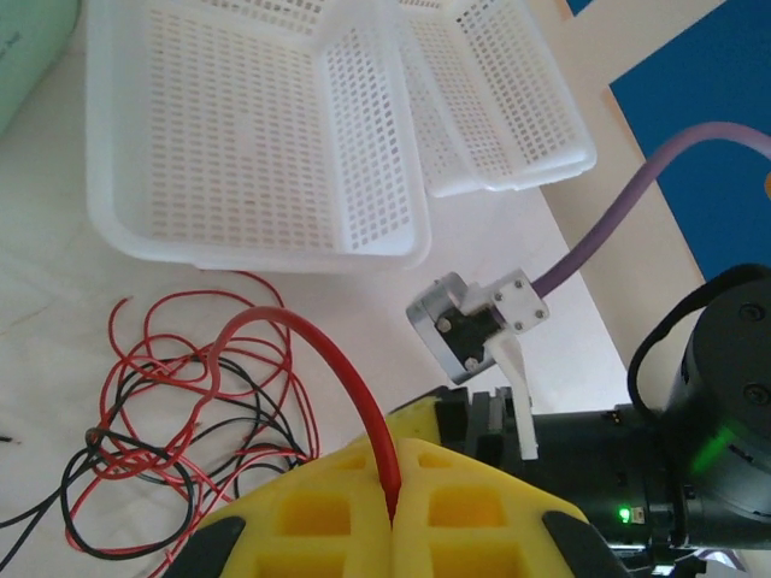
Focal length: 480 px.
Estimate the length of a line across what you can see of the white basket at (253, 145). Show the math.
Real size ≈ 26.9 cm
Edge pixels: (88, 136), (413, 136)
Apparent size = 413 - 88 = 325 px
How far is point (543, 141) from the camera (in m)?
0.667
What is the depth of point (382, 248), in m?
0.448
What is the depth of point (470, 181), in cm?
49.1
